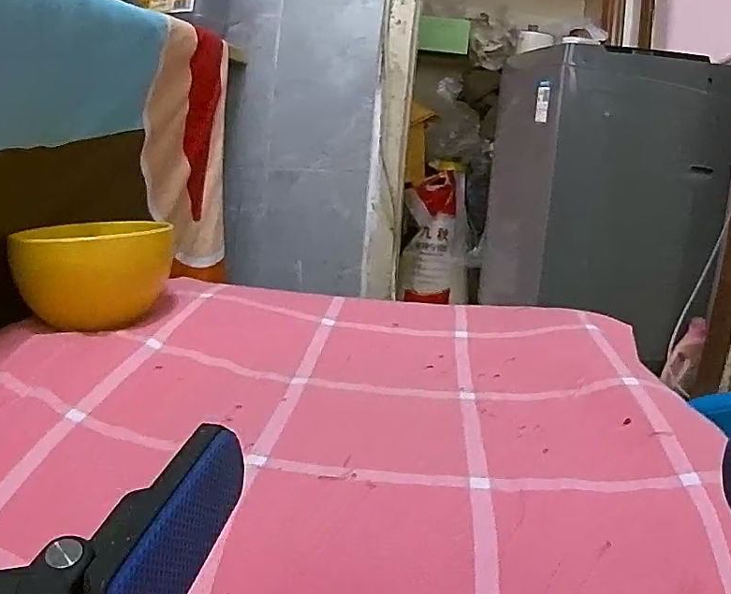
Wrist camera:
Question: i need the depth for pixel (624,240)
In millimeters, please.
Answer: Approximately 1169 mm.

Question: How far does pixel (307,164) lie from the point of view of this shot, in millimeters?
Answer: Approximately 801 mm.

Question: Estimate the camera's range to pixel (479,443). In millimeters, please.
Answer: Approximately 275 mm.

